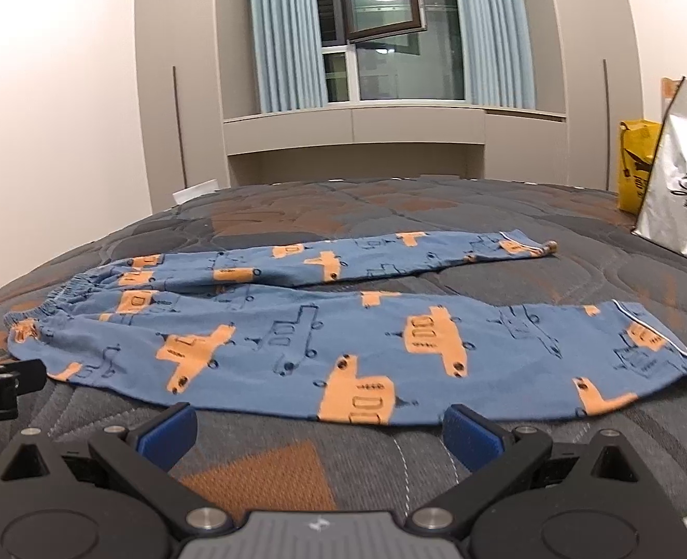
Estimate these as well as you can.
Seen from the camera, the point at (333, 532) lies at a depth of 5.0 centimeters.
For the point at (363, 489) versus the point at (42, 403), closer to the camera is the point at (363, 489).
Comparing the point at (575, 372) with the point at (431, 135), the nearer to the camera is the point at (575, 372).
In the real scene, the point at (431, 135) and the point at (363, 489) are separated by 182.3 centimeters, point to point.
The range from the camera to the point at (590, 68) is 146.7 centimeters.
